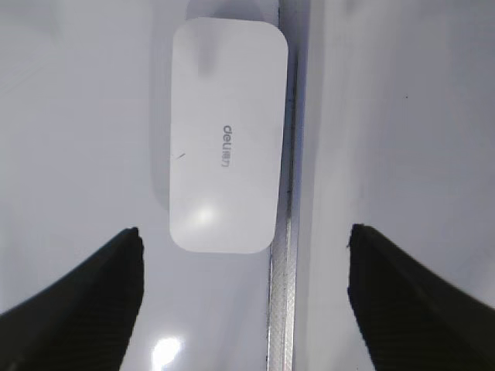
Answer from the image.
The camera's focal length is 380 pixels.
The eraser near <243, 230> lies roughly 95 millimeters from the fingertips.
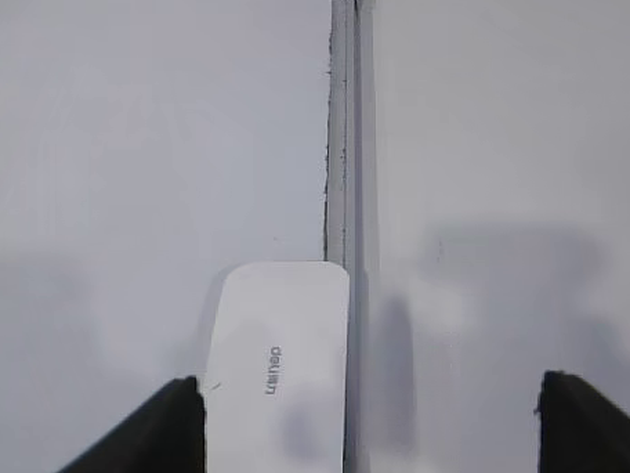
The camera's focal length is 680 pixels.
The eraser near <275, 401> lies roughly 169 millimeters from the fingertips.
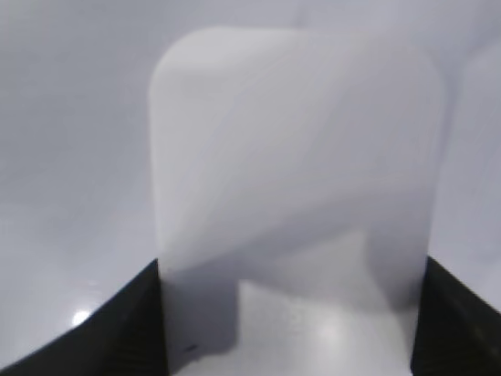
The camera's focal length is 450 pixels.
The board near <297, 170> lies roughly 39 millimeters from the fingertips.
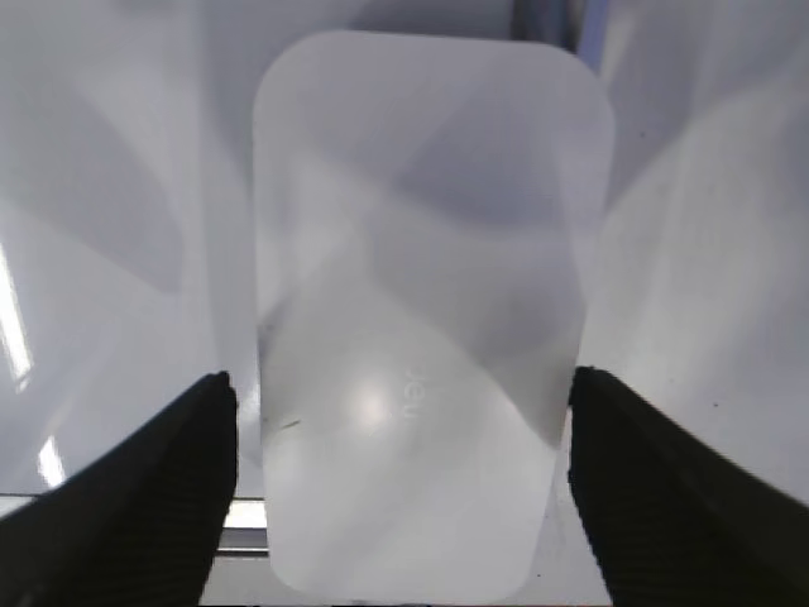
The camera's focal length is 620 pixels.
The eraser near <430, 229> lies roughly 36 millimeters from the fingertips.
